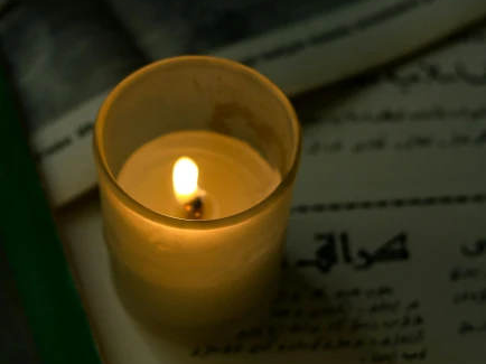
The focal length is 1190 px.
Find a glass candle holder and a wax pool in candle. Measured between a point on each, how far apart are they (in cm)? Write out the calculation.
Glass candle holder: at (206, 215), depth ≈ 35.3 cm
Wax pool in candle: at (215, 167), depth ≈ 36.8 cm
Difference in the image plane ≈ 1.4 cm
Depth difference = 36.8 − 35.3 = 1.5 cm
Total distance = √(difference in the image plane² + depth difference²) = √(1.4² + 1.5²) = 2.1 cm
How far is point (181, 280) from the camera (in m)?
0.33
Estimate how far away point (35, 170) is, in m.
0.38
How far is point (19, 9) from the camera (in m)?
0.42
